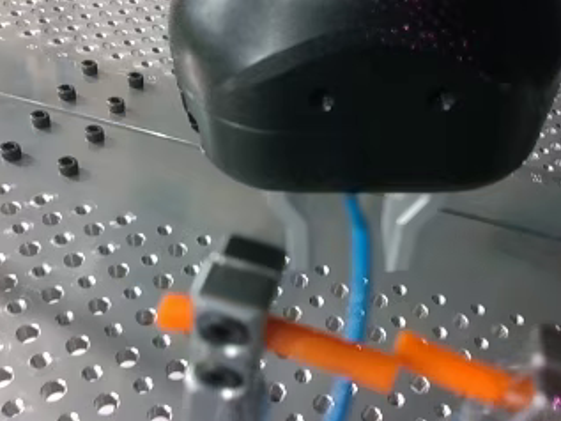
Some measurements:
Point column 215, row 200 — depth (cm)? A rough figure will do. 29 cm
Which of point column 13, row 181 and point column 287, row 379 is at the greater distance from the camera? Point column 13, row 181
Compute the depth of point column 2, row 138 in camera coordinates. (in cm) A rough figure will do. 29 cm
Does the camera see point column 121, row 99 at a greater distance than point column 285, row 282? Yes
